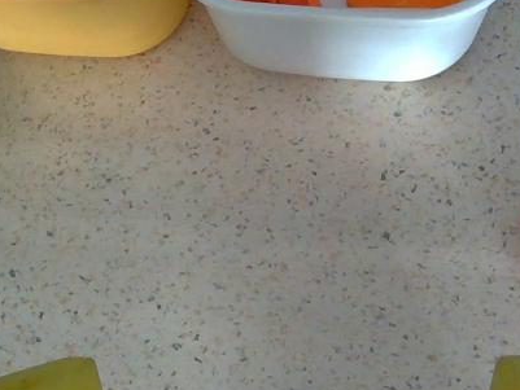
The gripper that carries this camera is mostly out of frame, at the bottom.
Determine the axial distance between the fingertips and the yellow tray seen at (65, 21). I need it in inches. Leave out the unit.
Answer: 8.1
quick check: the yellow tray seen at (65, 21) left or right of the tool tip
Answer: left
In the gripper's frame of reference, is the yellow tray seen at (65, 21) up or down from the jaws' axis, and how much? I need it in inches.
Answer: up by 1.5
